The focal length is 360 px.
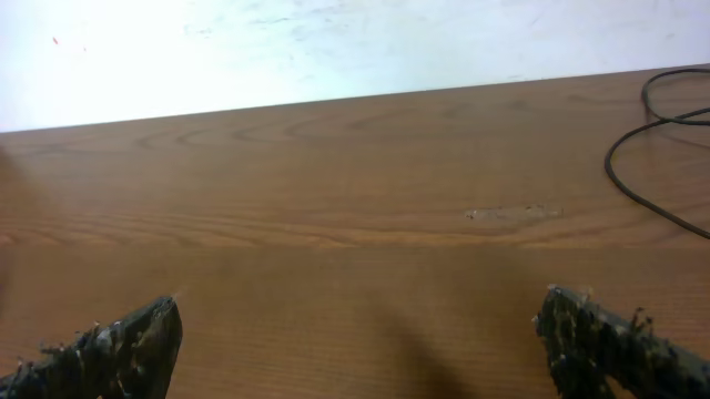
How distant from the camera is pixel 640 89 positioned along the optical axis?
45.7 cm

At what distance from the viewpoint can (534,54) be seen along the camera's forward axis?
51.3cm

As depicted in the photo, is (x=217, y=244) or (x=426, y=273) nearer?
(x=426, y=273)

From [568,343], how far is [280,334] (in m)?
0.235

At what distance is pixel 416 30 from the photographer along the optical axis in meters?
0.525

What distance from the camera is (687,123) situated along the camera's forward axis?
1.263ft

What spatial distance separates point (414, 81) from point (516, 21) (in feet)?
0.529

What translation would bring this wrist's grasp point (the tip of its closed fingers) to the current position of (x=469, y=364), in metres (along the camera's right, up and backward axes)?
(0.078, -0.075, -0.142)

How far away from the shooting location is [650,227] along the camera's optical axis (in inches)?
11.47

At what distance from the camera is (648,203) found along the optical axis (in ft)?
1.012

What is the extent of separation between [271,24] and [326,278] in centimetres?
43.4

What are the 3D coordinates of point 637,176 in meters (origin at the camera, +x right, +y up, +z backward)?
(0.271, 0.020, -0.338)

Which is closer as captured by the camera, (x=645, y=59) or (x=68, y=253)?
(x=68, y=253)

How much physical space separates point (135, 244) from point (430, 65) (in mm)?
470

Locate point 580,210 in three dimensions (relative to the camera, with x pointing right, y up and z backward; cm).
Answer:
(20.5, -1.1, -32.0)

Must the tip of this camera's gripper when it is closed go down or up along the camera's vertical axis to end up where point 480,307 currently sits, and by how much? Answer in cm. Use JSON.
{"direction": "down", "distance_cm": 4.7}

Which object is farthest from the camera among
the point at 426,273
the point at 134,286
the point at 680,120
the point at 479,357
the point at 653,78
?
the point at 653,78

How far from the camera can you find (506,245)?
1.001 feet

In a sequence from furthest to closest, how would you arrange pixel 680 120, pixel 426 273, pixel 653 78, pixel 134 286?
pixel 653 78 → pixel 680 120 → pixel 134 286 → pixel 426 273

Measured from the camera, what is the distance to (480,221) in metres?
0.333

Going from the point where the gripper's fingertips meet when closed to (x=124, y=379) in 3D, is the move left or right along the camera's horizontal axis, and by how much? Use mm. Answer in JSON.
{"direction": "left", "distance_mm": 48}

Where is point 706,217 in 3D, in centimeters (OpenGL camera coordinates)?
(28.7, -1.6, -29.0)

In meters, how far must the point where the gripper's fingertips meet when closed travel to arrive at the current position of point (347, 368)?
0.176

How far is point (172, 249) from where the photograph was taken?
0.383m

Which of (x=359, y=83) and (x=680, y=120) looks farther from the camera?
(x=359, y=83)

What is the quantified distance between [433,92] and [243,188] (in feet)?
1.073

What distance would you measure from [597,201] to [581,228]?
0.042 m
